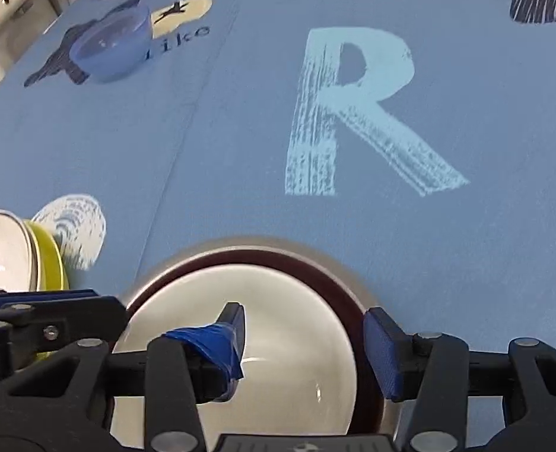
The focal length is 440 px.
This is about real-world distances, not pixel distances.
Q: What's the spatial distance between pixel column 177, row 81 and pixel column 15, row 204?
A: 195 millimeters
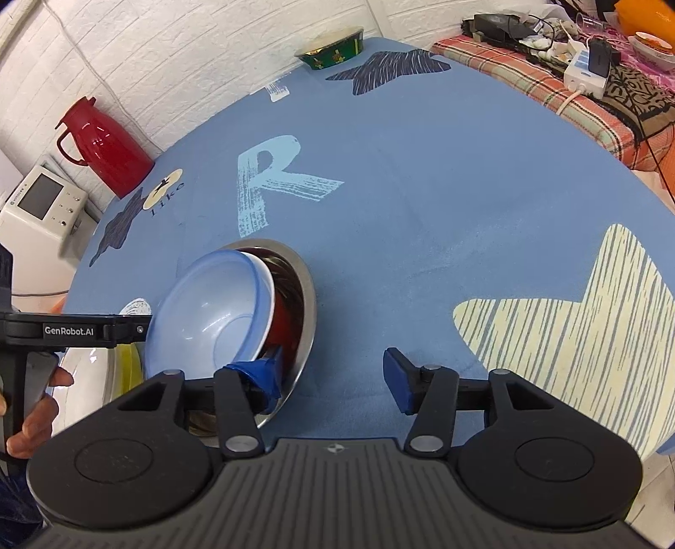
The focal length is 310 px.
Q: What's the spatial distance between pixel column 170, row 401 and pixel column 112, row 200?
A: 922 millimeters
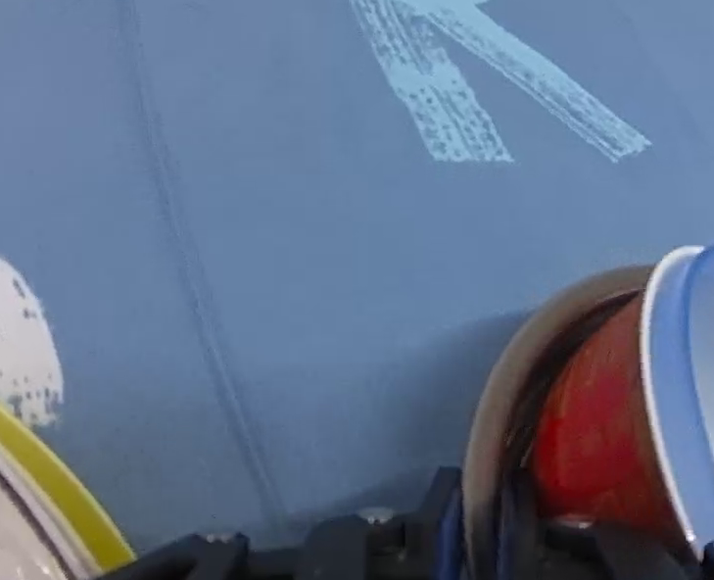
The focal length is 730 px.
Q: What's the spatial distance between pixel column 609, row 100 and pixel column 363, row 468?
A: 206 millimeters
